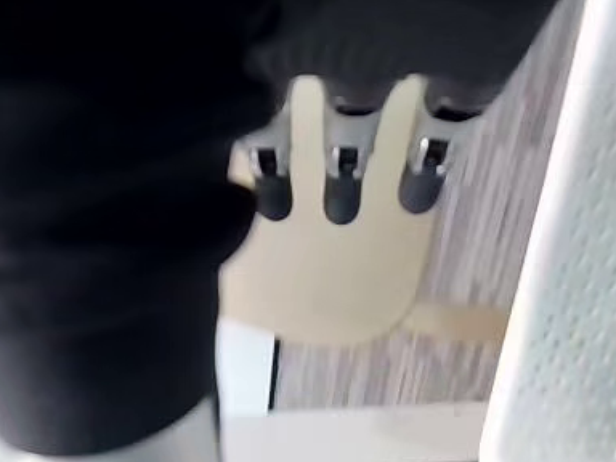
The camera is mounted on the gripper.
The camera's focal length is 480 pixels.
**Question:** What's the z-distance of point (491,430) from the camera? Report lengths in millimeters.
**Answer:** 293

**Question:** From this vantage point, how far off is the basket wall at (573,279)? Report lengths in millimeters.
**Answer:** 276

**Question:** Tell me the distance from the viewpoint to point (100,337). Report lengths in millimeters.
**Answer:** 64

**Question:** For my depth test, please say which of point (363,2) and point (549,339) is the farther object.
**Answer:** point (549,339)

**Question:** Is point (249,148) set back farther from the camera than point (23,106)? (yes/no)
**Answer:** yes

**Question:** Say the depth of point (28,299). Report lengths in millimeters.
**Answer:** 60

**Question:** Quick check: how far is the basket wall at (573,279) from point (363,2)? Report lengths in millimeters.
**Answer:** 259

